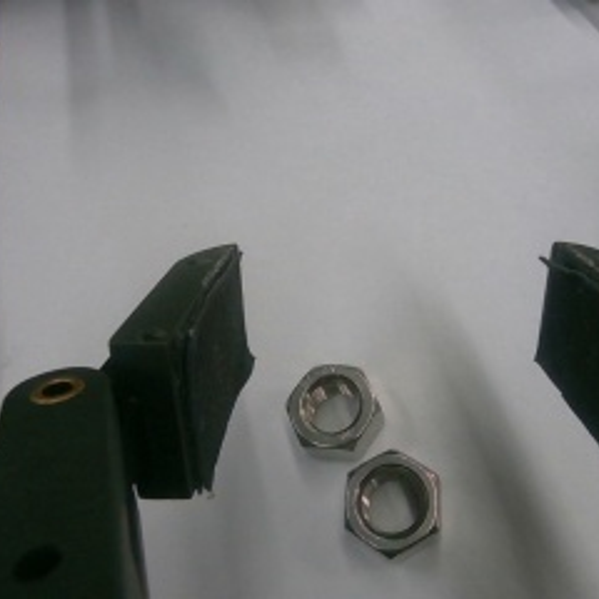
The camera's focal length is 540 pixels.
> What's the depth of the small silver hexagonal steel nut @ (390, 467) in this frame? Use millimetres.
Its depth is about 123 mm.
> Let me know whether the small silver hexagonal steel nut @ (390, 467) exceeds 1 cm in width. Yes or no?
yes
